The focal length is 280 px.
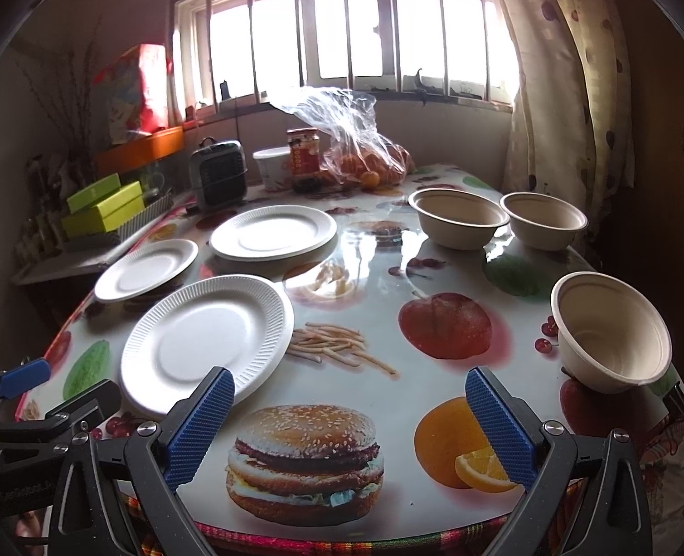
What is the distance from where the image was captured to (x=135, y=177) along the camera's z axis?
0.609 metres

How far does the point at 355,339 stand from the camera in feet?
0.725

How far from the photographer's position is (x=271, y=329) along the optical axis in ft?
0.739

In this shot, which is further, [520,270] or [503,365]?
[520,270]

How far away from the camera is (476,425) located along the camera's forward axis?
14.6 cm

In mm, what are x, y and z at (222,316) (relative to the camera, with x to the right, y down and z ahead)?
(-116, 36, 253)

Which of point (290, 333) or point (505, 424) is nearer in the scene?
point (505, 424)

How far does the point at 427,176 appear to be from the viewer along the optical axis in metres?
0.624

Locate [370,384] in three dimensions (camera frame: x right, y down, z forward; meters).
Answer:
(0.019, 0.074, 0.184)

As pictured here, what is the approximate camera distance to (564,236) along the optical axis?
0.842ft

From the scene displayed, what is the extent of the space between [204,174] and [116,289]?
0.277 meters

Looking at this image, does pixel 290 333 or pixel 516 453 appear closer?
pixel 516 453

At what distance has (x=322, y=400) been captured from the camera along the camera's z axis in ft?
0.577

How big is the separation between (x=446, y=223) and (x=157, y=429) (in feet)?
0.966

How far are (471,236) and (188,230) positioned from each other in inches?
18.26

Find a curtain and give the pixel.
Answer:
(571,88)

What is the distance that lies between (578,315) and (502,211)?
174 mm

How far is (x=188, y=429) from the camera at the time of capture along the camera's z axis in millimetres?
69
